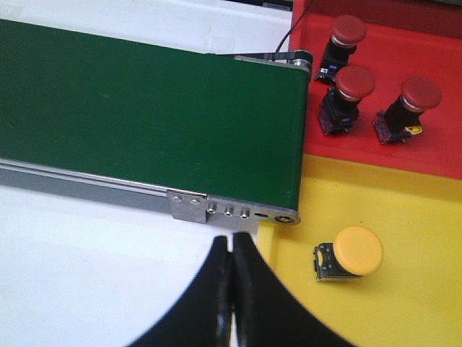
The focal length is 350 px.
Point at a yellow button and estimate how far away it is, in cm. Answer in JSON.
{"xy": [358, 249], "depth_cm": 27.1}
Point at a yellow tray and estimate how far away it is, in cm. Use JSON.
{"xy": [406, 305], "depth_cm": 32.7}
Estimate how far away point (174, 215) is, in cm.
34.6
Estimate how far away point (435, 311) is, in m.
0.327
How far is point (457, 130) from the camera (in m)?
0.418
